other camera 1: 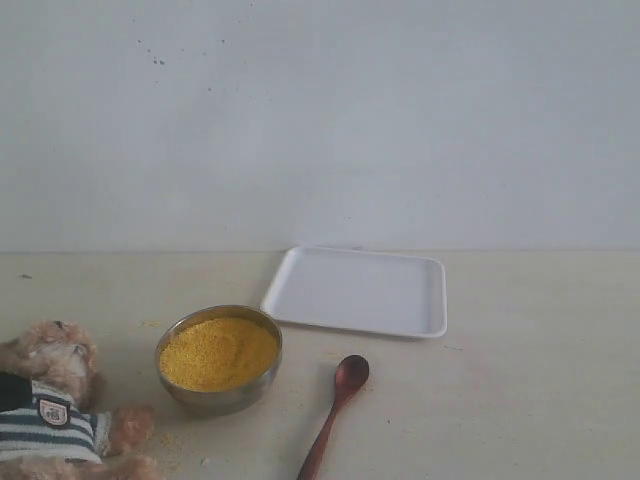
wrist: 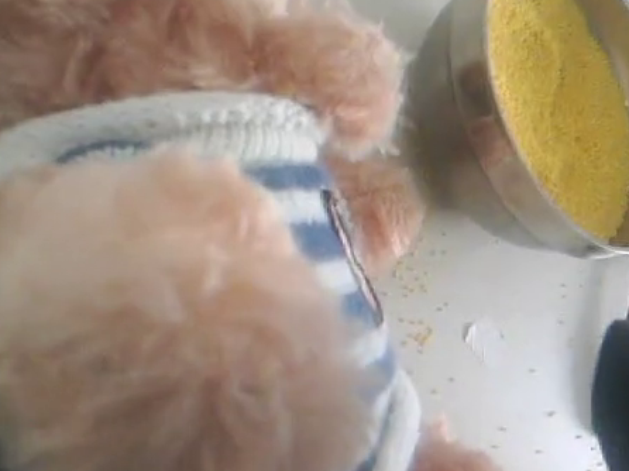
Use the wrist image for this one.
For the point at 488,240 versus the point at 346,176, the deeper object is the point at 488,240.
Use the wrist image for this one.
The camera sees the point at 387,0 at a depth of 341 millimeters.
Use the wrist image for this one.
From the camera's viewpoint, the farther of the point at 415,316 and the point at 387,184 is the point at 415,316.
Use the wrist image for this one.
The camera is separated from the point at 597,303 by 388 millimeters.
